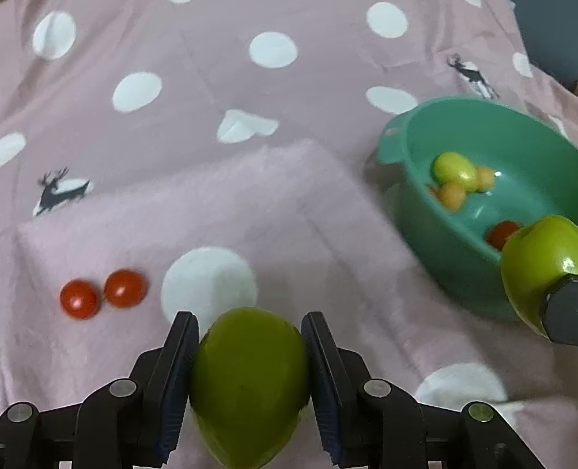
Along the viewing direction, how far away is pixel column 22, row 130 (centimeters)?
37.1 cm
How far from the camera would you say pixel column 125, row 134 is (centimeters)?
36.2 cm
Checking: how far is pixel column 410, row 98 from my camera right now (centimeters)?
42.2 cm
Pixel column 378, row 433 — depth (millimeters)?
69 mm
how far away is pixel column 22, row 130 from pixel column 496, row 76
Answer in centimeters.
74.0 cm
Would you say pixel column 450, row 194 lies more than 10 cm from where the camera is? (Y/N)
Y
